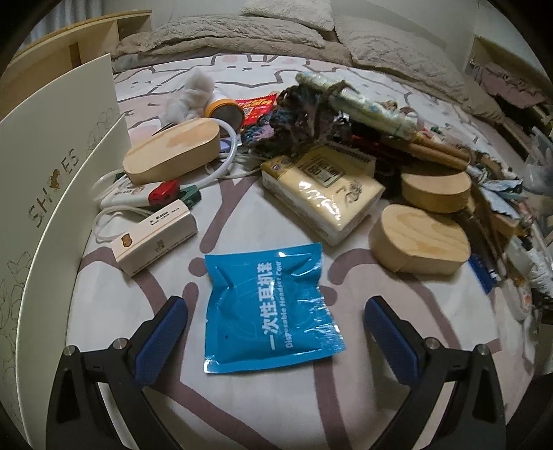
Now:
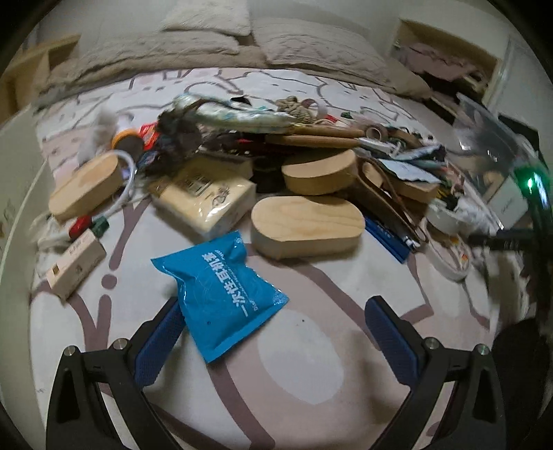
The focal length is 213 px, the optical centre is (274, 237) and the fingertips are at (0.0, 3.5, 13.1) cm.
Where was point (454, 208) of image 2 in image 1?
[529, 249]
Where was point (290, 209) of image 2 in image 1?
[414, 222]
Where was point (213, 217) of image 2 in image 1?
[347, 215]
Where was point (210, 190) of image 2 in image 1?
[341, 184]
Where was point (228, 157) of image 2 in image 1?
[351, 151]
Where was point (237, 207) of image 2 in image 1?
[367, 209]
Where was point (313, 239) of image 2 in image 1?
[434, 257]
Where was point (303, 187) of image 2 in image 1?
[425, 201]
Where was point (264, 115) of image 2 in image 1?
[400, 117]
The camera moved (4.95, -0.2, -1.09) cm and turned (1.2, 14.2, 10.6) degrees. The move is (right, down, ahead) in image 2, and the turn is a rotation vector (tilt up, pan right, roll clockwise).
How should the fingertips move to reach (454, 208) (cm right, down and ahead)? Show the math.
In image 1: (529, 249)
Lens distortion: too large to triangulate
Estimated depth ≈ 21.0 cm
Right of the camera ≈ 24.5 cm
Down from the camera ≈ -3.9 cm
Offset = (right, down, depth) - fingertips = (24.5, -3.9, 21.0) - (0.0, 3.5, 13.1) = (24.5, -7.4, 7.9) cm
Is that point where the fingertips would close? no
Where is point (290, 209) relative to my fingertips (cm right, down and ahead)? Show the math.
In image 1: (414, 222)
Lens distortion: too large to triangulate
Estimated depth ≈ 15.8 cm
Right of the camera = (x - centre x) · depth / focal length = (290 - 274) · 15.8 / 213 = 1.2 cm
Down from the camera = (y - centre y) · depth / focal length = (209 - 237) · 15.8 / 213 = -2.1 cm
Offset = (right, down, depth) - fingertips = (1.2, -2.1, 15.8) - (0.0, 3.5, 13.1) = (1.2, -5.6, 2.7) cm
Is that point where the fingertips would close? no
